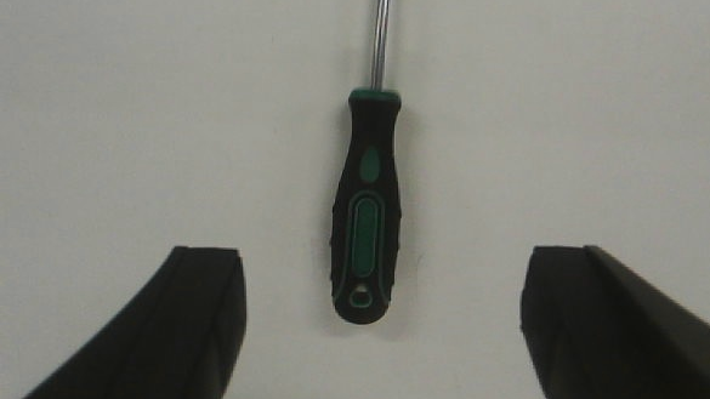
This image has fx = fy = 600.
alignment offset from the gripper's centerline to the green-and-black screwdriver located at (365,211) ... 0.8 cm left; 5.9 cm down.
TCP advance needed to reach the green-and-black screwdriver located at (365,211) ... 13.6 cm.
